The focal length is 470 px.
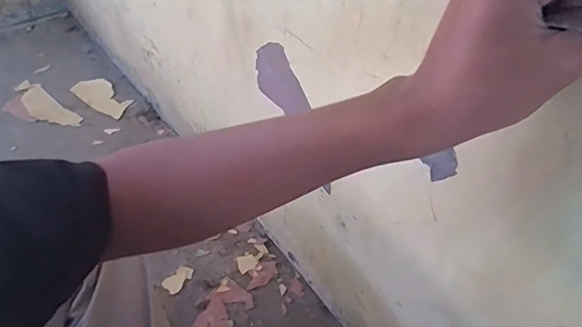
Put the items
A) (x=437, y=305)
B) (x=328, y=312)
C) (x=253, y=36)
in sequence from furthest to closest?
1. (x=328, y=312)
2. (x=253, y=36)
3. (x=437, y=305)

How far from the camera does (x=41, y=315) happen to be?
0.34 meters

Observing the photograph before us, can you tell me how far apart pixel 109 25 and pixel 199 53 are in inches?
17.12

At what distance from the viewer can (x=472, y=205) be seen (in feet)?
1.29

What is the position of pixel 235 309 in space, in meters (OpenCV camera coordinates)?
(-0.088, 0.233, 0.748)

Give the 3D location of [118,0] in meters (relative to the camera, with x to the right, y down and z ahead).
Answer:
(-0.361, -0.342, 0.982)

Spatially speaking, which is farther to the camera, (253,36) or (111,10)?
(111,10)

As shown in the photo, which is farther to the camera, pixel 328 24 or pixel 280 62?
pixel 280 62

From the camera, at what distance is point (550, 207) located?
32.8 centimetres

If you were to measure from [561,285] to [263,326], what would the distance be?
48.4 cm

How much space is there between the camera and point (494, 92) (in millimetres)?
236

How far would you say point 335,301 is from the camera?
28.39 inches

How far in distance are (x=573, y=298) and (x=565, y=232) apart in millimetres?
59

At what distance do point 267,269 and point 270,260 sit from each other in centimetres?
1.7

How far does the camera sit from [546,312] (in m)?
0.37

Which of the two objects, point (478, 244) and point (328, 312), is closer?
point (478, 244)

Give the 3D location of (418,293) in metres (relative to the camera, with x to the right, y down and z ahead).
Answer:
(0.142, 0.145, 0.522)

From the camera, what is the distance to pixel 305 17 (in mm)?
468

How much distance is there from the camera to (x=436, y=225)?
442 mm

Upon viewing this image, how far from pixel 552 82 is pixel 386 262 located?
349 mm

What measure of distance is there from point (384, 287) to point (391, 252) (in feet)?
0.24

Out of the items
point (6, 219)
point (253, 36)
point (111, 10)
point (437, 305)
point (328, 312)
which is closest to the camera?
point (6, 219)

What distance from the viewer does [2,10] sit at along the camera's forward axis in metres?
1.31
